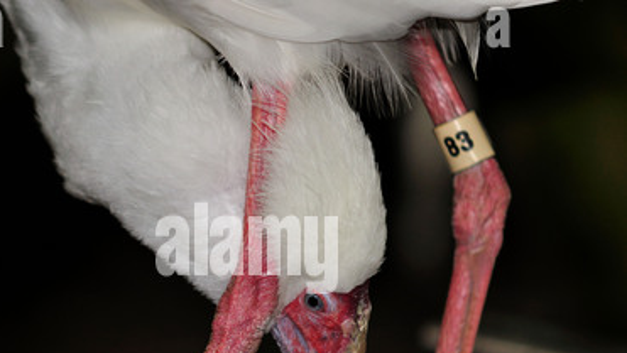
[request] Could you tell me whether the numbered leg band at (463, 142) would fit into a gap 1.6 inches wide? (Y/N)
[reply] Y
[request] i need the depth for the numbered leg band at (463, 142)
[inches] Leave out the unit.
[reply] 25.7
